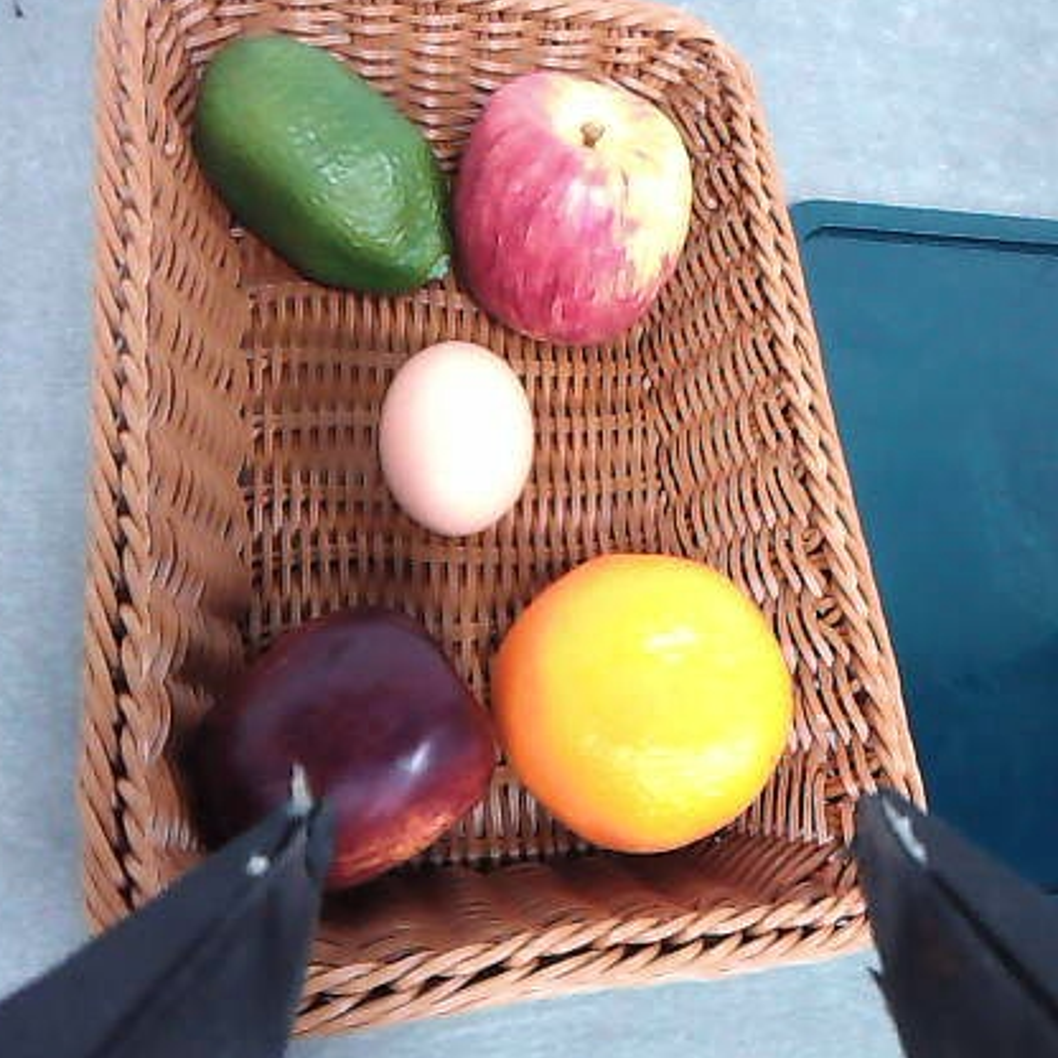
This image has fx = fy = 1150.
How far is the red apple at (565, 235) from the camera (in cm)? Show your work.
Actual span ≈ 7.6 cm
Opposite edges: (544, 336), (598, 82)
Span in the image = sqrt((598 - 544)^2 + (336 - 82)^2) = 260 px
Distance = focal length * actual span / span in the image = 1150 * 7.6 / 260 = 33.6 cm
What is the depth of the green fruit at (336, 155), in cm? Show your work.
Actual span ≈ 5.3 cm
Opposite edges: (266, 240), (384, 99)
Span in the image = sqrt((384 - 266)^2 + (240 - 99)^2) = 184 px
Distance = focal length * actual span / span in the image = 1150 * 5.3 / 184 = 33.1 cm
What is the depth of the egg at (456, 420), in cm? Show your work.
Actual span ≈ 5.6 cm
Opposite edges: (456, 342), (456, 535)
Span in the image = 535 - 342 = 193 px
Distance = focal length * actual span / span in the image = 1150 * 5.6 / 193 = 33.4 cm
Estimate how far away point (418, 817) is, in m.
0.261
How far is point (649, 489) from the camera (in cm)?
37.2
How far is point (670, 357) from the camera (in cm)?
38.0
